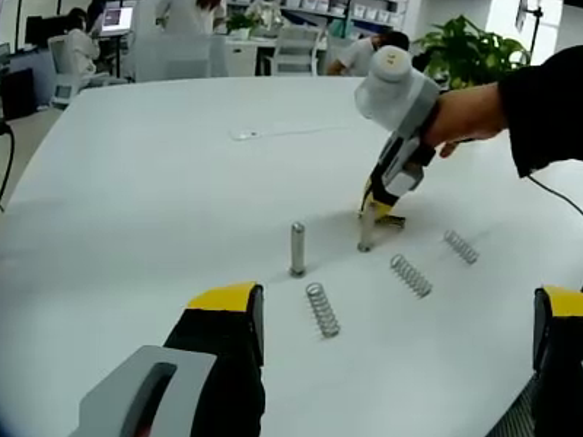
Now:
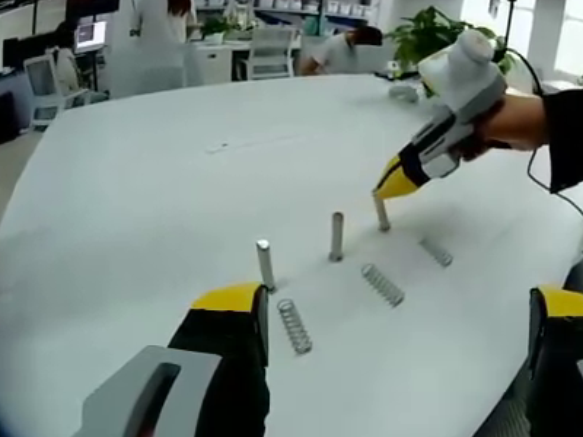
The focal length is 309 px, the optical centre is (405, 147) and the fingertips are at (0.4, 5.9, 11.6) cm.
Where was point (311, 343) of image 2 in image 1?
[339, 327]
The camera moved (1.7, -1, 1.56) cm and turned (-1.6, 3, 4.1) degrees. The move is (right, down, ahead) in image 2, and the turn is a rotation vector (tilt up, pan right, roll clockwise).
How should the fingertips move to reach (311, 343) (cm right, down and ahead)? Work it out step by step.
In image 1: (339, 327)
Lens distortion: too large to triangulate
Depth ≈ 21.2 cm
Right of the camera ≈ -7.8 cm
Down from the camera ≈ 16.3 cm
Offset = (right, down, depth) - fingertips = (-7.8, 16.3, 21.2) - (0.4, 5.9, 11.6) = (-8.2, 10.4, 9.6) cm
If I closed now, would that point be between the fingertips? no
